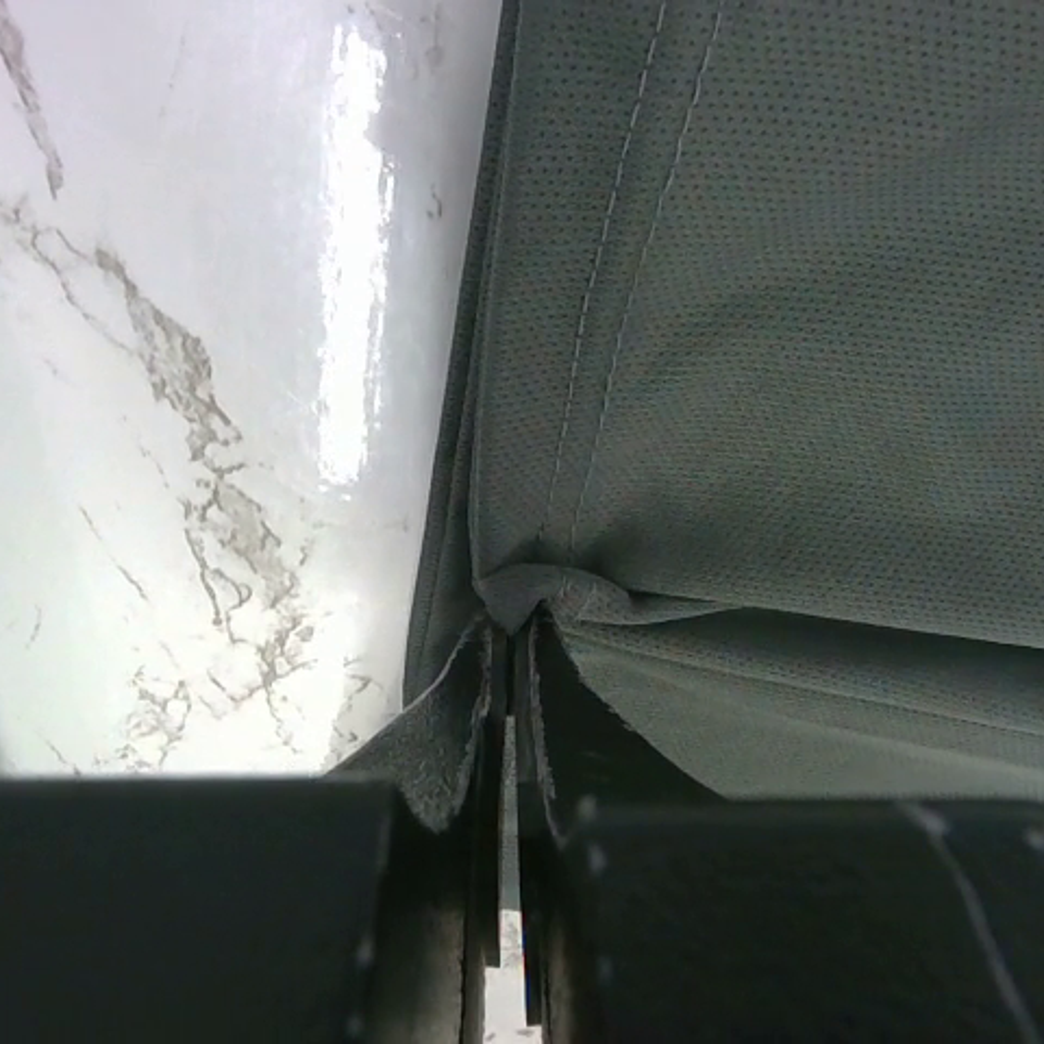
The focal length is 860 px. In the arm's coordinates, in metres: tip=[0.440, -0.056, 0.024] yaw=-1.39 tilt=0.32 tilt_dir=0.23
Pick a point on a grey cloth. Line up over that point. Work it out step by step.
Grey cloth: pixel (829, 429)
Where the gripper would land: (512, 607)
Error right in the image ~ 0.050 m
Error up in the image ~ 0.038 m
Image right, in the arm's axes = (cos(yaw), sin(yaw)) = (cos(-1.39), sin(-1.39)) = (0.180, -0.984)
Image up, in the arm's axes = (-sin(yaw), cos(yaw)) = (0.984, 0.180)
Move = error right * image right + error up * image up = 0.050 * (0.180, -0.984) + 0.038 * (0.984, 0.180) = (0.046, -0.042) m
New position = tip + move = (0.440, -0.056) + (0.046, -0.042) = (0.486, -0.098) m
Distance to move = sqrt(0.046**2 + (-0.042)**2) = 0.062 m
Lined up before moving (within 0.02 m)? 0.062 >= 0.02, so no
